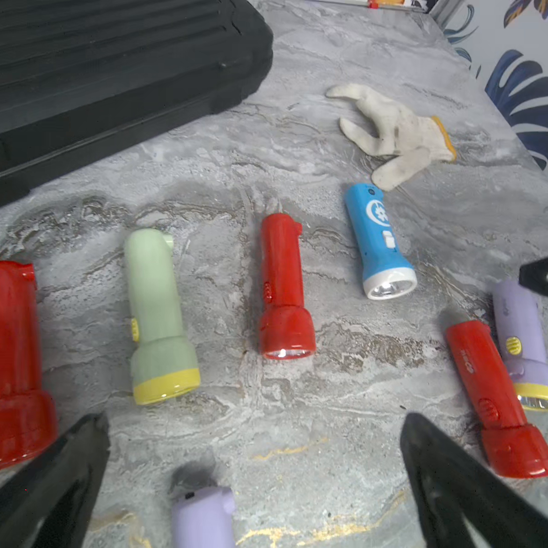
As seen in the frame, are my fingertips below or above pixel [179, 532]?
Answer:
above
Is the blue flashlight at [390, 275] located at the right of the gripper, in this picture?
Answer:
yes
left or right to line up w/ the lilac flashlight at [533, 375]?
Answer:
right
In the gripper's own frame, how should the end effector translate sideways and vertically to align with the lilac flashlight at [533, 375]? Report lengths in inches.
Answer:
right by 10.1 inches; down by 5.1 inches
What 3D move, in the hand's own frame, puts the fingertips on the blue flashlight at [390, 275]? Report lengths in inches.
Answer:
right by 4.9 inches; down by 2.0 inches; forward by 7.1 inches
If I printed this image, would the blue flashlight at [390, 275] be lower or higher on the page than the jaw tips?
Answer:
higher
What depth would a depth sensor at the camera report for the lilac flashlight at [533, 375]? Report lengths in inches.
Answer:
11.1 inches
